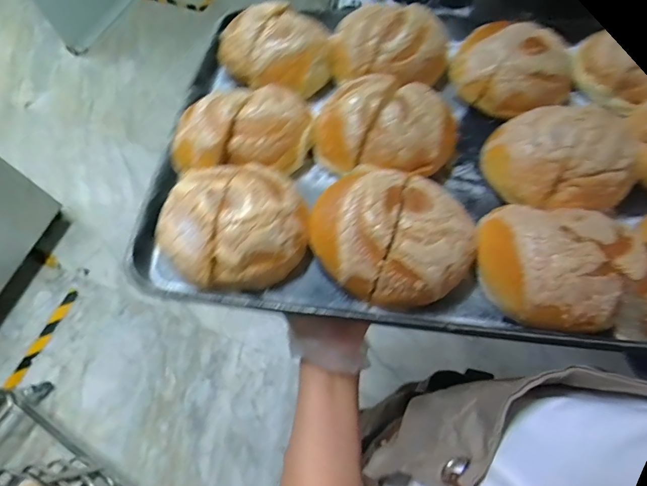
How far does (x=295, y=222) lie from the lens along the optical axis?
338mm

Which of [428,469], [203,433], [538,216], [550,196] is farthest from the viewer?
[203,433]

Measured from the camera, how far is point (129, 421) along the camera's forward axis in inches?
57.09

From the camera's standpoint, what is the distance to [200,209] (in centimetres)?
31.5

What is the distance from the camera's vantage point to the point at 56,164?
189.7cm

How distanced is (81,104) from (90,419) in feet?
5.200

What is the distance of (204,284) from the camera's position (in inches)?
12.90

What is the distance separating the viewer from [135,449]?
4.669 feet

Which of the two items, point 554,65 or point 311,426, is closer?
point 311,426

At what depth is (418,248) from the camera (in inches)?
11.86

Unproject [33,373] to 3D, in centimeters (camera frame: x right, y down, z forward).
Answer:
(-116.6, 52.3, 153.2)

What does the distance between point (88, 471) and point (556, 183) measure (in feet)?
4.796

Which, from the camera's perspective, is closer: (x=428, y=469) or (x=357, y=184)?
(x=428, y=469)

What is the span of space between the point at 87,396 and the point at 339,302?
1694 mm

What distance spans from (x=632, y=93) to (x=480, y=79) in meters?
0.161

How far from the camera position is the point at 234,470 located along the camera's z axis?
1365 mm

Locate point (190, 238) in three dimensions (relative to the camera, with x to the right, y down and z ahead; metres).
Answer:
(-0.110, -0.004, 0.316)

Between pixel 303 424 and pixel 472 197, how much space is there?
0.284 metres

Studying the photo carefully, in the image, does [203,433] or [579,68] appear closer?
[579,68]

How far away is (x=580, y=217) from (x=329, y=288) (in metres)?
0.220

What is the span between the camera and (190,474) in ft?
4.592

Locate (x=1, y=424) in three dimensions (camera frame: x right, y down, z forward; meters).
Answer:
(-1.236, 0.695, 1.464)

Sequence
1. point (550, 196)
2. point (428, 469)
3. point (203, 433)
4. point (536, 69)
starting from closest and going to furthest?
point (428, 469) → point (550, 196) → point (536, 69) → point (203, 433)
